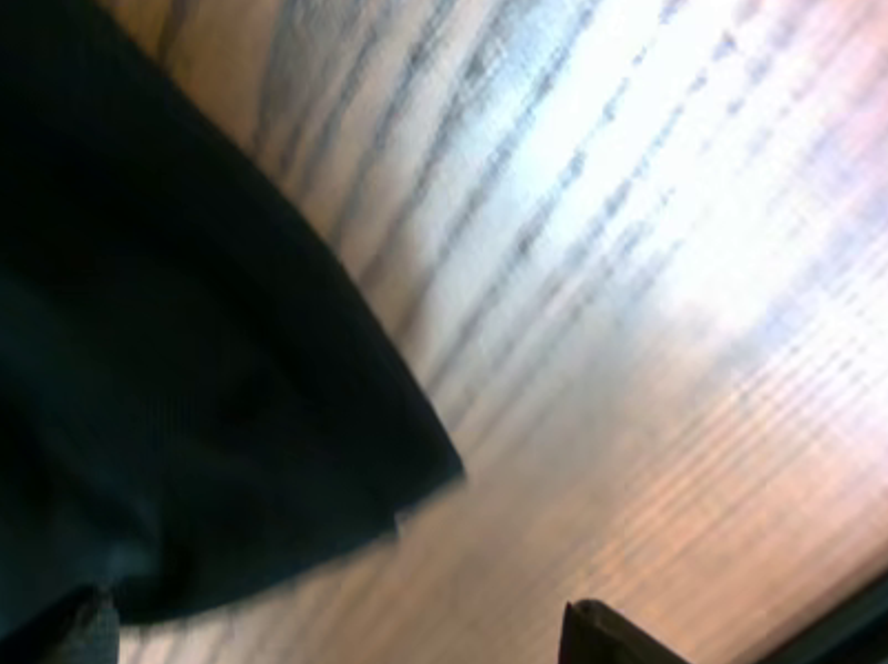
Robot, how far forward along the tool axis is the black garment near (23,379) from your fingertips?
2.2 cm.
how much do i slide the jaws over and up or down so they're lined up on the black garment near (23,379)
Left by 4.6 cm, up by 2.5 cm.
